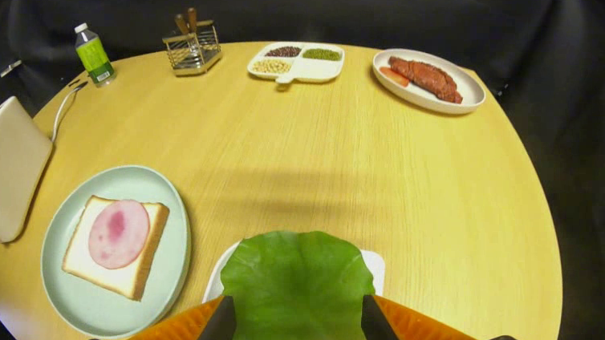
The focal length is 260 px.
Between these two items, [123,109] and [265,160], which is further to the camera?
[123,109]

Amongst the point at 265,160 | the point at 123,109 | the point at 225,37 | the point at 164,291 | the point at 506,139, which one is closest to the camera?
the point at 164,291

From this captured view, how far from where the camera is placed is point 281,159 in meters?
0.301

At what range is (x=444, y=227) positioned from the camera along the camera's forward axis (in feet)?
0.785

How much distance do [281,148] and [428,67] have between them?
326mm

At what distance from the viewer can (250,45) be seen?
20.82 inches

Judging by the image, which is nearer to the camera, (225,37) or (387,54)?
(387,54)

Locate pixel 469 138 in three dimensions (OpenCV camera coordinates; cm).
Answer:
(24.4, -6.0, 32.9)

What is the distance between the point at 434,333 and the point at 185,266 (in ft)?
0.657

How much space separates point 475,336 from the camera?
0.158m

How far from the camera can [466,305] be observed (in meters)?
0.181

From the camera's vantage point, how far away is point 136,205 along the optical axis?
0.228 m

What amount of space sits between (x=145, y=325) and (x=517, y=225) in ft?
1.346

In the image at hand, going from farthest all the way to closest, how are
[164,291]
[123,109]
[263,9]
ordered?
[263,9], [123,109], [164,291]

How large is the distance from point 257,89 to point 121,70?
17.91 inches

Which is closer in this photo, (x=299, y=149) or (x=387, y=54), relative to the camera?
(x=299, y=149)

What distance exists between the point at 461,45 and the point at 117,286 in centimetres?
80.9

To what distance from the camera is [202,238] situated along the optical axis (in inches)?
9.38

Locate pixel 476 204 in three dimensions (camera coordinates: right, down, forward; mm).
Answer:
(203, 40, 257)

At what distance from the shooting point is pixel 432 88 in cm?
37.7

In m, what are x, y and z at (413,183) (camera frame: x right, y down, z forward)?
(0.125, 0.015, 0.277)

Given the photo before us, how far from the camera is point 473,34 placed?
0.458 m

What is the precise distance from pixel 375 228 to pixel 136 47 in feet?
2.697
